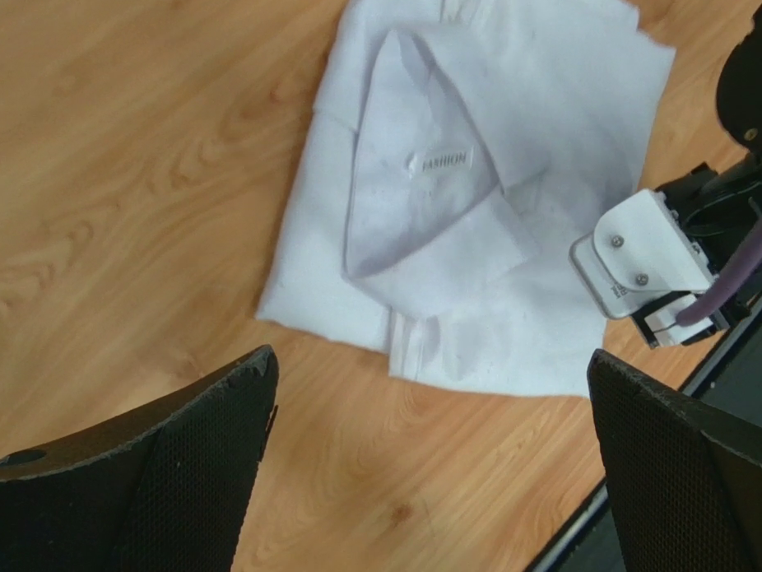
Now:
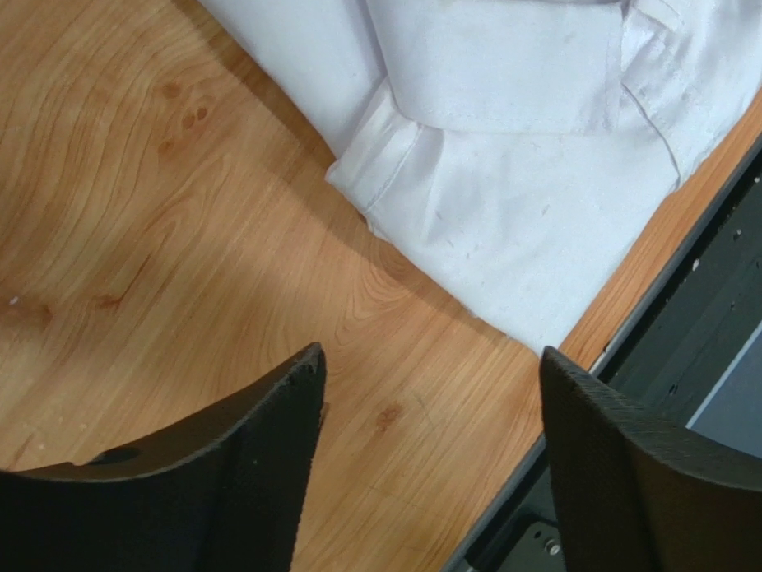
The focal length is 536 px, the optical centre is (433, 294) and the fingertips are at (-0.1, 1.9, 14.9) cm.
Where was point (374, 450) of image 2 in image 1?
[386, 540]
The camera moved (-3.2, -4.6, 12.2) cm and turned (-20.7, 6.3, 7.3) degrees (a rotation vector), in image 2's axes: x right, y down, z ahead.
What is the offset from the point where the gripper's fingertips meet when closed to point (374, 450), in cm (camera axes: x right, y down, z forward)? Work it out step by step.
Same point in image 1: (386, 540)
Lens distortion: small
With the camera's turn undone = (386, 540) rotated by (20.7, -6.3, -7.3) degrees = (350, 340)
Disparity in y = 340 − 450 = -110 px
Pixels from centre = 340 − 294 = 46 px
Depth = (focal length × move down − pixels from centre × move ahead) ÷ disparity = (536 × (-4.6) − 46 × 12.2) ÷ (-110) = (-2465.6 − 561.2) ÷ (-110) = -3026.8 ÷ (-110) = 27.5 cm
Right of the camera = (x − centre x) × depth ÷ focal length = (374 − 433) × 27.5 ÷ 536 = -3.0 cm
Down from the camera = (y − centre y) × depth ÷ focal length = (450 − 294) × 27.5 ÷ 536 = 8.0 cm
From the fingertips = (right, down, depth) − fingertips = (-3.0, 8.0, 27.5) − (-0.1, 1.9, 14.9) = (-2.9, 6.1, 12.6) cm
Between the fingers? no
